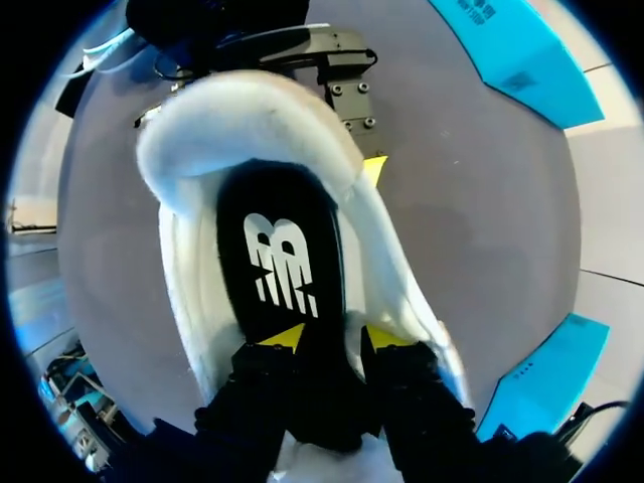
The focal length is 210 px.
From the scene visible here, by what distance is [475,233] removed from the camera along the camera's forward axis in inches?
6.47

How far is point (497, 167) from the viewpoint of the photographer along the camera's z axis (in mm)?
163

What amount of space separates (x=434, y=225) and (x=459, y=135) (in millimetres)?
95

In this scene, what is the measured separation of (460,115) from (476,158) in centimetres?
4.7

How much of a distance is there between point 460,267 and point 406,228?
0.217 feet

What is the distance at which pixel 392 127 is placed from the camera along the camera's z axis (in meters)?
0.15

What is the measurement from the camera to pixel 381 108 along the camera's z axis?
14.3 centimetres

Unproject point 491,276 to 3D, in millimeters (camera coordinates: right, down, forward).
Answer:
(158, 29, 172)

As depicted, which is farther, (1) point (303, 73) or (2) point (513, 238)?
(2) point (513, 238)

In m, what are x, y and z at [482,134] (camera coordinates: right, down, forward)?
(0.152, -0.118, 0.158)

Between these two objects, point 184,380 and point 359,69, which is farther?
point 184,380

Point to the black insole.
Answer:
[277, 253]

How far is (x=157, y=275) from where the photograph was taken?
0.13m

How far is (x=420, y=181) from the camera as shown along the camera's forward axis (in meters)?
0.15

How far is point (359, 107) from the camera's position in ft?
0.29

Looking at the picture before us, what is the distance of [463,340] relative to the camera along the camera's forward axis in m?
0.17

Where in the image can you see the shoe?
(232, 132)

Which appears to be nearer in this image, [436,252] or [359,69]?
[359,69]

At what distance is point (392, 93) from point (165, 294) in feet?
0.85
